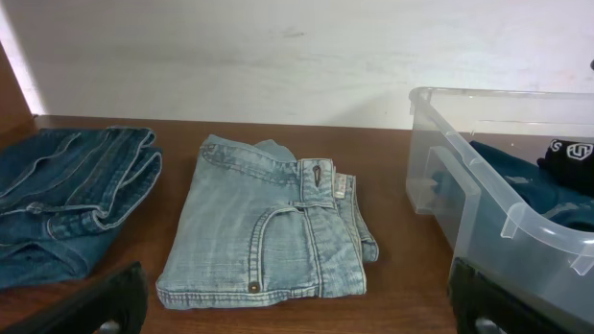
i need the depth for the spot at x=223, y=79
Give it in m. Maybe 0.60 m.
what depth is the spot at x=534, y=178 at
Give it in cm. That's 33 cm.
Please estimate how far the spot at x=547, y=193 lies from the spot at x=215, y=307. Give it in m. It comes to 0.33 m.
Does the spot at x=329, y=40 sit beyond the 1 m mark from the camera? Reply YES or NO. NO
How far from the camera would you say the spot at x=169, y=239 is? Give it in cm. Around 35 cm.
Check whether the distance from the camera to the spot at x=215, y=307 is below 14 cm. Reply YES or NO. NO
